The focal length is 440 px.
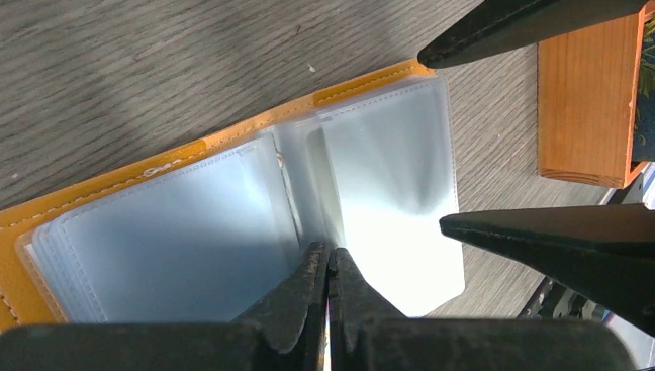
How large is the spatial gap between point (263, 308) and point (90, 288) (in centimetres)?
4.4

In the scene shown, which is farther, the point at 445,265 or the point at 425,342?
the point at 445,265

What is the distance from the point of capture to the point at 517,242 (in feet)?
0.40

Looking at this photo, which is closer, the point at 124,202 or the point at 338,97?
the point at 124,202

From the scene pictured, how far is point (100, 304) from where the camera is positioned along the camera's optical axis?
0.10 metres

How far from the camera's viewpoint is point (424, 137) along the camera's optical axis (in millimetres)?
153

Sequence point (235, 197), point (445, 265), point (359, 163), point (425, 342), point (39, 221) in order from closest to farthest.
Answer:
point (425, 342), point (39, 221), point (235, 197), point (359, 163), point (445, 265)

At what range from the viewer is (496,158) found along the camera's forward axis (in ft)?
0.77

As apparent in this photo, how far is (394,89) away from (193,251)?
0.271 feet

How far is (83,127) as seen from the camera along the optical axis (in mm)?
102

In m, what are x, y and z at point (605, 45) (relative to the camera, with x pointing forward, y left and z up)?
(0.220, -0.141, 0.071)

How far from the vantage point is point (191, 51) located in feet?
0.38

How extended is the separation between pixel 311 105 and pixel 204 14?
4.2 centimetres

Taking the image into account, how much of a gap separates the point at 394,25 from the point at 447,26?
0.03m

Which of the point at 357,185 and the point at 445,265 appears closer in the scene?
the point at 357,185

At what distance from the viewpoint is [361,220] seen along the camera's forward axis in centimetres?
14.7

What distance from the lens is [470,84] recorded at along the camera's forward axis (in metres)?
0.21

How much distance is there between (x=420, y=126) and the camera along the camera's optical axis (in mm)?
151

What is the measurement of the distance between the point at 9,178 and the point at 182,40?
5.2 cm

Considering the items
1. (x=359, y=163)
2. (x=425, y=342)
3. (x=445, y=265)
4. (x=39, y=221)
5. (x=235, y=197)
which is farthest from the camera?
(x=445, y=265)

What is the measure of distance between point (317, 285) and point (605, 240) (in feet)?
0.22

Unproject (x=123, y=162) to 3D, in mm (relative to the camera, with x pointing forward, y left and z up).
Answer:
(109, 51, 6)

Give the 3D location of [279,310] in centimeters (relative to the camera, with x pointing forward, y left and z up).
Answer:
(8.7, 1.0, -2.5)
